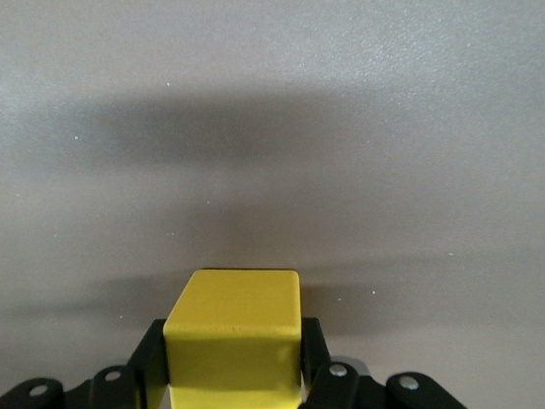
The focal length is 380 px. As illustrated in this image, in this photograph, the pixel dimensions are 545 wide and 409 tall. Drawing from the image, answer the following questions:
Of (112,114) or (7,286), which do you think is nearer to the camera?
(112,114)

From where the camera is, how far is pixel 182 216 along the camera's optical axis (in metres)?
0.18

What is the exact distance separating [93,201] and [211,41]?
9.1cm

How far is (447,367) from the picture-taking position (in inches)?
7.40

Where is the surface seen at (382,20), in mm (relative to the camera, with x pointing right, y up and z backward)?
(43, 72, -150)

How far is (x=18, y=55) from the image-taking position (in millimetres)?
161

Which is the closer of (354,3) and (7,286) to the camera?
(354,3)

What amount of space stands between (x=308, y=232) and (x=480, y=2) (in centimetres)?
11.4

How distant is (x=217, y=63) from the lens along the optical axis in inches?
6.21

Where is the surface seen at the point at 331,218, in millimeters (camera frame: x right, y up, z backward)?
(26, -6, -172)

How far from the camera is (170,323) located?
139 millimetres

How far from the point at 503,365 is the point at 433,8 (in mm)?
165

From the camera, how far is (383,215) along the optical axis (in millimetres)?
170

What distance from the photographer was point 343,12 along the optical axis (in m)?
0.15

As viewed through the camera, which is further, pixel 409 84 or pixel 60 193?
pixel 60 193

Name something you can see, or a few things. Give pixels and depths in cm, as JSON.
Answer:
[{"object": "block", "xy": [232, 342], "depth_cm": 13.5}]

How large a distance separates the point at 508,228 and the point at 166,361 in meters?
0.15

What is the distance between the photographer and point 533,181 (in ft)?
0.53
